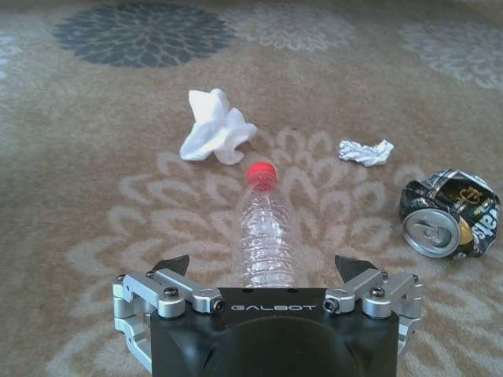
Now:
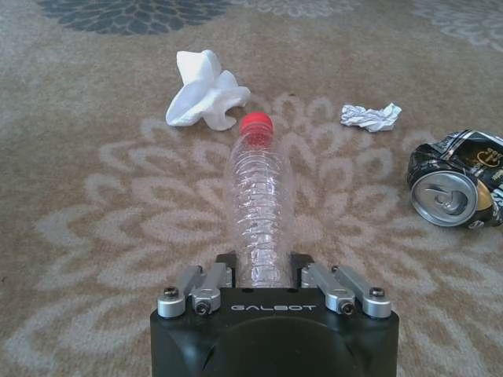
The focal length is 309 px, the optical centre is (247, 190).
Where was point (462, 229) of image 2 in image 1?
[447, 260]
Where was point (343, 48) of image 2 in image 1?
[339, 82]
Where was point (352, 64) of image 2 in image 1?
[348, 98]
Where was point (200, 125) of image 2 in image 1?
[211, 158]
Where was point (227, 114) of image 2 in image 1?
[236, 149]
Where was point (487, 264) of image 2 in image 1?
[469, 291]
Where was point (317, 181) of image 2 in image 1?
[318, 214]
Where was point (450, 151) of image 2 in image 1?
[436, 188]
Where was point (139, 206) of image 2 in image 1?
[159, 238]
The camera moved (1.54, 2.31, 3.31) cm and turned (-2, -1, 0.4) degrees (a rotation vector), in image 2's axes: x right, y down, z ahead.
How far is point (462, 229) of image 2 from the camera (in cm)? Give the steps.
Match in image 1: (447, 260)
Lens distortion: small
Without the rotation = (447, 260) rotated by (2, 1, -0.4) degrees = (454, 248)
Parallax in y = 248 - 229 = 19 px
Pixels from centre = 248 - 190 = 58 px
Depth = (focal length * move down - pixels from centre * move ahead) / parallax = (309 * 2.31 - 58 * 3.31) / 19 = (713.79 - 191.98) / 19 = 521.81 / 19 = 27.5 cm
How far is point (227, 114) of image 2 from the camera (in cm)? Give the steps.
Match in image 1: (236, 149)
Lens distortion: small
Without the rotation = (236, 149) rotated by (2, 1, -0.4) degrees = (241, 138)
Parallax in y = 138 - 114 = 24 px
Pixels from centre = 138 - 190 = -52 px
Depth = (focal length * move down - pixels from centre * move ahead) / parallax = (309 * 2.31 - (-52) * 3.31) / 24 = (713.79 - (-172.12)) / 24 = 885.91 / 24 = 36.9 cm
